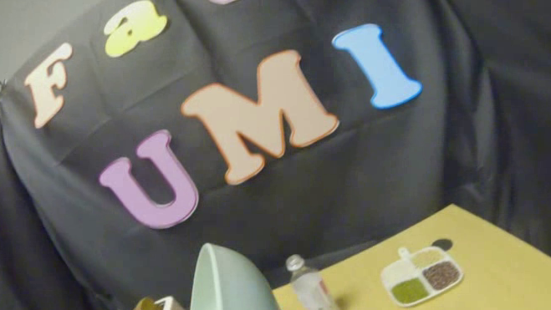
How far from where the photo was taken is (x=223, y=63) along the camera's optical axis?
785mm

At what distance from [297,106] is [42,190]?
0.95 meters

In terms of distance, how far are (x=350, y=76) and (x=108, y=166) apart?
824 millimetres

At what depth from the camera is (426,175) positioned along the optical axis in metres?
0.72

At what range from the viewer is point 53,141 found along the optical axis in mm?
776

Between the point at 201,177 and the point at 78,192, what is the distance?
0.48 metres

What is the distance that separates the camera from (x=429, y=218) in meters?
0.67

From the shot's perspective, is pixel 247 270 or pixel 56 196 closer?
pixel 247 270

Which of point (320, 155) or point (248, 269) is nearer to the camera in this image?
point (248, 269)

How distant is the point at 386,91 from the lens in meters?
0.75

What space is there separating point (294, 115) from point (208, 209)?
16.30 inches

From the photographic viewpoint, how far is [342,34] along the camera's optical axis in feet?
2.49

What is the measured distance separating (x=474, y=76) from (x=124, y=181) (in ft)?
3.95

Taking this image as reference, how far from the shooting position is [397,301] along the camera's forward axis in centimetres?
42.1

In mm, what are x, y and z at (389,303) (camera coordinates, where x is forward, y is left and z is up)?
(439, -236, -330)

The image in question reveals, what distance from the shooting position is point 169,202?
2.657 ft

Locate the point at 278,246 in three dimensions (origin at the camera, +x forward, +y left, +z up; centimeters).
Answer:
(81.9, -0.8, -32.8)

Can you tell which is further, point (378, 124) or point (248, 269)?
point (378, 124)

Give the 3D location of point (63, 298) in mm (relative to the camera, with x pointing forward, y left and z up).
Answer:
(589, 737, -491)

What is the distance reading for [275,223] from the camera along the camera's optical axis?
2.665ft

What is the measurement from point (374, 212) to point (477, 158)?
40.6cm
